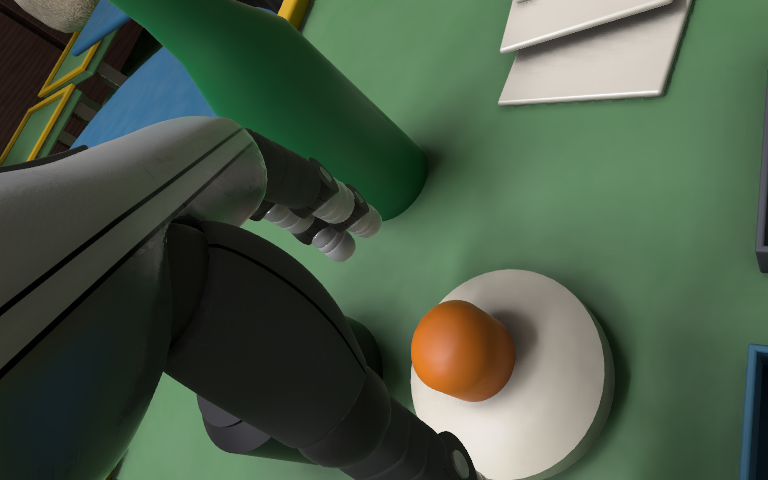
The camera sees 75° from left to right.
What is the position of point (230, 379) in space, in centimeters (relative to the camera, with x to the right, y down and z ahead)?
(-2.6, 2.4, 8.4)

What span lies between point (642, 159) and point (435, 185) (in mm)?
110

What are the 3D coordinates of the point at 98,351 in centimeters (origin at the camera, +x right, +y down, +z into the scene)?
(-3.5, 1.4, 6.1)

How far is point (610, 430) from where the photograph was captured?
183 millimetres

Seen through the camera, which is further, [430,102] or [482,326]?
[430,102]

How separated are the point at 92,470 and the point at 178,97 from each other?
33.82 inches

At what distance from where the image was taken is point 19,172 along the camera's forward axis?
7.2 centimetres

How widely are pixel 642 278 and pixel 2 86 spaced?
359.9 cm

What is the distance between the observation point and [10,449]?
0.052 meters

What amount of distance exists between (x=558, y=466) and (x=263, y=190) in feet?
0.477

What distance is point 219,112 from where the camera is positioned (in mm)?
231

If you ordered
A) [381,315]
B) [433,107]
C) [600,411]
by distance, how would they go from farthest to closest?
[433,107] → [381,315] → [600,411]

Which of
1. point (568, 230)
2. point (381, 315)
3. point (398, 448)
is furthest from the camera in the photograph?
point (381, 315)

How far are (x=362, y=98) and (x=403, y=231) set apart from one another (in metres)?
0.079

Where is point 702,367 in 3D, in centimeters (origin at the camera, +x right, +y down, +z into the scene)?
(11.1, 4.4, 17.4)

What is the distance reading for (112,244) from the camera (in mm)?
68

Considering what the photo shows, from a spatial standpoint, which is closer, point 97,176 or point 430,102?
point 97,176

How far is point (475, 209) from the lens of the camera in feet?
0.869

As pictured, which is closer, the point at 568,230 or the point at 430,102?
the point at 568,230

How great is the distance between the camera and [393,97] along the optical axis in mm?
352

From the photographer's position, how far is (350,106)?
25.0 cm

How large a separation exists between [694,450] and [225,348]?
0.162m

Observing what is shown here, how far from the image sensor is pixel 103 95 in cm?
323.1
